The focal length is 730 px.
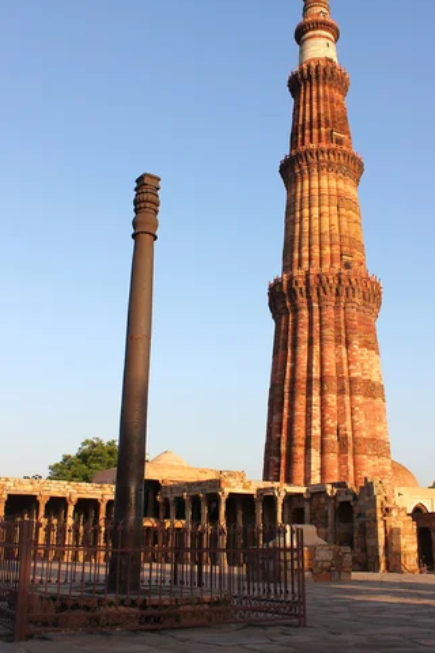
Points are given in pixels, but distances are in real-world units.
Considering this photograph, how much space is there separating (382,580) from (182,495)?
16.1 meters

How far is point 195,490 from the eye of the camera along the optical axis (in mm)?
33162

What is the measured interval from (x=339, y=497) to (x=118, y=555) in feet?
77.9

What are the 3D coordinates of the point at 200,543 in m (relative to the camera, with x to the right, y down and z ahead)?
(-0.19, 2.50, 8.50)

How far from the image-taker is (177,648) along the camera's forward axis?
6.61 meters

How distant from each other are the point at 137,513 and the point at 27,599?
92.6 inches

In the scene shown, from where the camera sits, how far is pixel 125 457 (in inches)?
371

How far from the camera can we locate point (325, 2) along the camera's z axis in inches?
1743

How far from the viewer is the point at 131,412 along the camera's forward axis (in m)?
9.52

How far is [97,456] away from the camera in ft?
181

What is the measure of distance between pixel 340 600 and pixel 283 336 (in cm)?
2731

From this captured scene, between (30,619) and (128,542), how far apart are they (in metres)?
1.89

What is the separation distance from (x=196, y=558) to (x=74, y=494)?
2467 cm

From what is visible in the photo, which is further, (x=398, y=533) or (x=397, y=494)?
(x=397, y=494)

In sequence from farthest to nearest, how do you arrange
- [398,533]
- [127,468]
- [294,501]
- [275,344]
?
[275,344] > [294,501] > [398,533] > [127,468]

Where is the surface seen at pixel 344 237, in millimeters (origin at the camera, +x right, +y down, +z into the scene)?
(6903, -4837, 39183)

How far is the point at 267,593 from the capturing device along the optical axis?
29.6ft

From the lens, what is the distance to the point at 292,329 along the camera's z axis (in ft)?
127

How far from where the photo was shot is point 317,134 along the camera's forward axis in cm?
4079

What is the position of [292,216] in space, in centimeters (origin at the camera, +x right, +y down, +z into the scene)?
(424, -615, 4051)

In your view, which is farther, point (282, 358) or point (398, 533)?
point (282, 358)

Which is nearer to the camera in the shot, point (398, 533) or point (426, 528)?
point (398, 533)

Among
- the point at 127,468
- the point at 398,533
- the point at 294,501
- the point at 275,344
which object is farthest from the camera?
the point at 275,344
